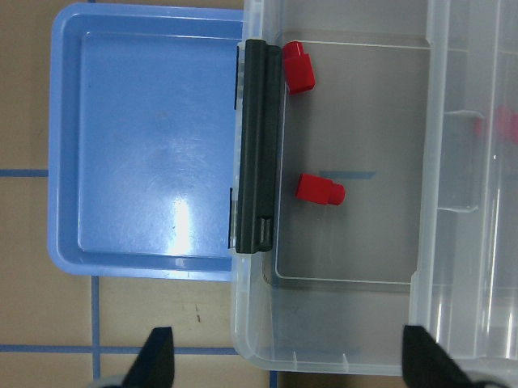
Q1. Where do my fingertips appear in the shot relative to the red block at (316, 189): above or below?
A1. Below

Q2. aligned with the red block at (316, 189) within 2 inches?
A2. Nope

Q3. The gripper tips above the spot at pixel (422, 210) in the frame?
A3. Nope

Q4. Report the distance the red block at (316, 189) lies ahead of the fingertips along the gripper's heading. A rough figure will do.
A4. 12 inches

